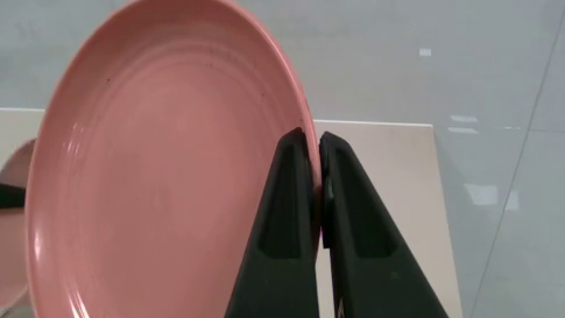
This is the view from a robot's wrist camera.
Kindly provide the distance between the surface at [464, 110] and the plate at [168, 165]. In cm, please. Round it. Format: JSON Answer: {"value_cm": 65}
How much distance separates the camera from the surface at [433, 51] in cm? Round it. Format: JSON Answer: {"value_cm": 64}
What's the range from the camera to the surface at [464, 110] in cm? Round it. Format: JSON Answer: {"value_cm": 69}
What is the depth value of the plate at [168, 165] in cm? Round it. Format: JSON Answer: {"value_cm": 17}
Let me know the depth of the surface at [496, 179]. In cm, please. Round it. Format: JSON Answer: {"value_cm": 75}
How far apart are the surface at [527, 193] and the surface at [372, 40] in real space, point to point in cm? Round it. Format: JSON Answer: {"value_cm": 44}
